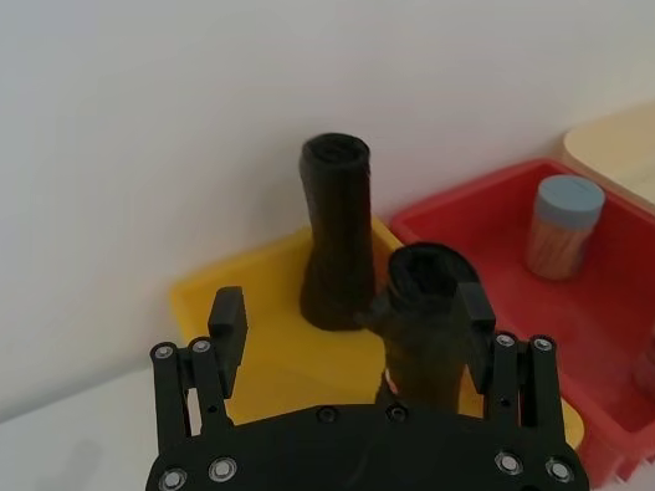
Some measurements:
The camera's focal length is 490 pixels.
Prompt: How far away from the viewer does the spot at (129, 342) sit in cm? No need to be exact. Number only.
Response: 39

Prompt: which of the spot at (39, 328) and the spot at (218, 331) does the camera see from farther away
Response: spot at (39, 328)

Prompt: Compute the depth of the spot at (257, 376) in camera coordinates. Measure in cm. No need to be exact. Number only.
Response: 37

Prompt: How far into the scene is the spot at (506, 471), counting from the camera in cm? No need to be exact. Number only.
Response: 10

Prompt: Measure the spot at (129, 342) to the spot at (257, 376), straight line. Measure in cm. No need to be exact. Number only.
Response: 11

